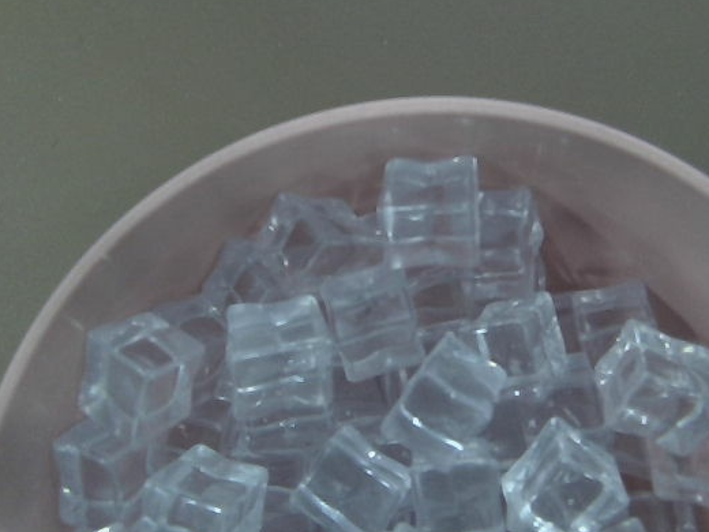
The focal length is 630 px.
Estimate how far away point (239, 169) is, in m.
0.138
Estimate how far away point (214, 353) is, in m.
0.159
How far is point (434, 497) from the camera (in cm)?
16.2
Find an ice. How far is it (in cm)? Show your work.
Position in the image: (661, 386)
Edges: (642, 436), (680, 340)
Apparent size = sqrt((680 - 642)^2 + (436 - 340)^2) = 103 px
Physical size: about 2.6 cm
Distance = focal length * physical size / apparent size = 630 * 2.6 / 103 = 15.9 cm
